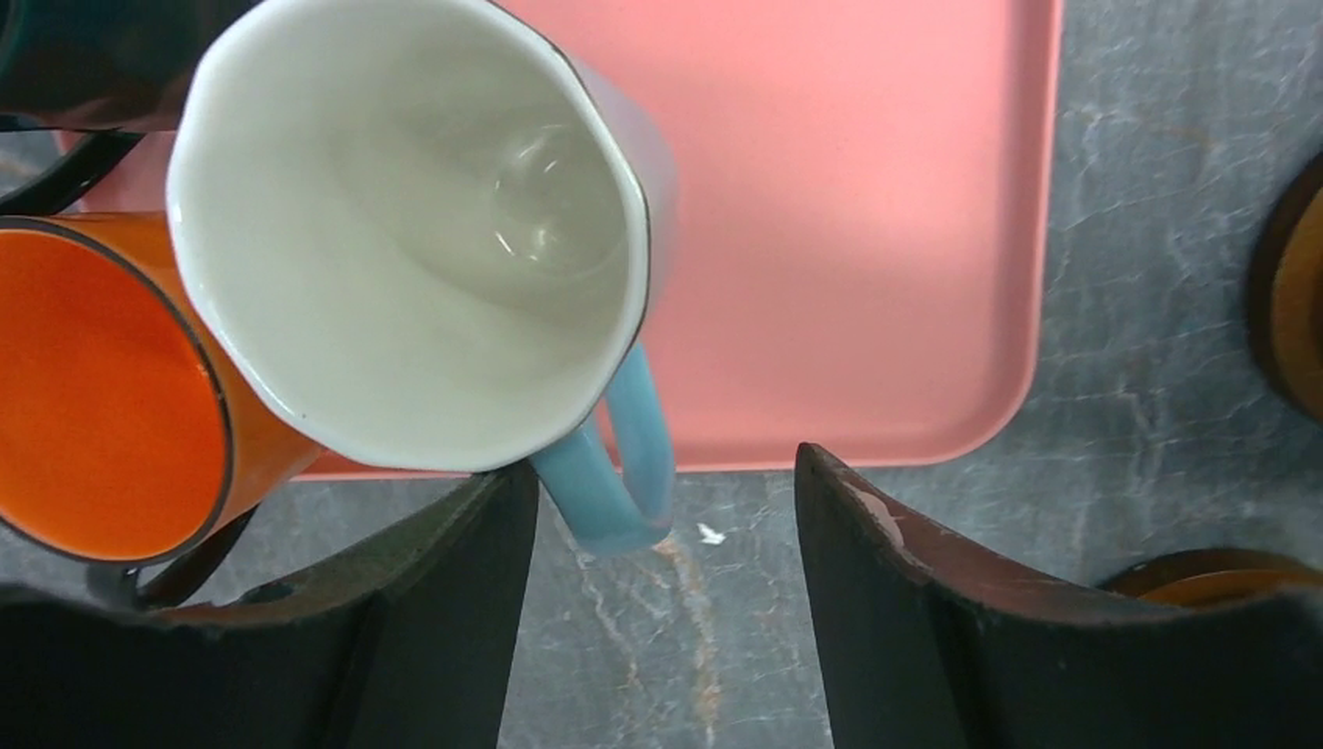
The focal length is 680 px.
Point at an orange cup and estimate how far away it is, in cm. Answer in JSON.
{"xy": [148, 448], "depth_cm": 20.9}
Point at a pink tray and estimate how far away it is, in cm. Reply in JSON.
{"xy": [852, 113], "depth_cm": 19.7}
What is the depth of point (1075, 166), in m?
0.197
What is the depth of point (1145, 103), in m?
0.189
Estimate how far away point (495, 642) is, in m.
0.112
